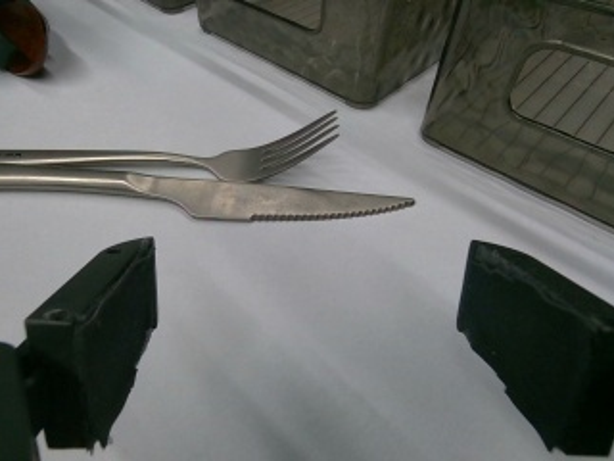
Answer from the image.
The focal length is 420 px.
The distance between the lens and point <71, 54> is 265 mm.
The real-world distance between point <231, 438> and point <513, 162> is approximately 161 mm.
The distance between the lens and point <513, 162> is 192 mm.
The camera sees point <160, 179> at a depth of 186 mm.
